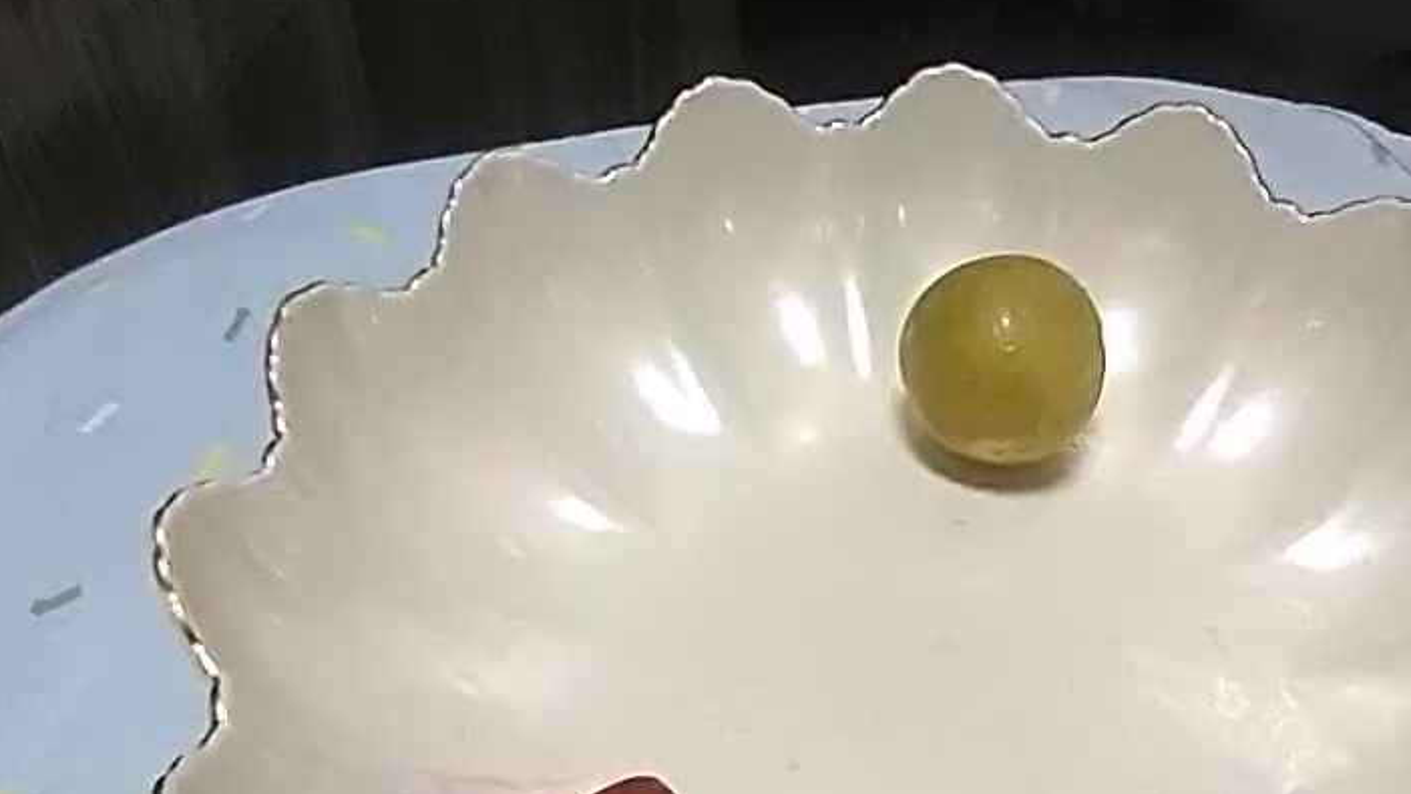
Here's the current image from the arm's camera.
how far is it the white scalloped bowl at <1253, 720> to the yellow-green grape at <1008, 338>
Answer: Taking depth into account, the white scalloped bowl at <1253, 720> and the yellow-green grape at <1008, 338> are 9.7 centimeters apart.
How much is the width of the yellow-green grape at <1008, 338>?
Answer: Measured across, the yellow-green grape at <1008, 338> comes to 4.6 centimeters.
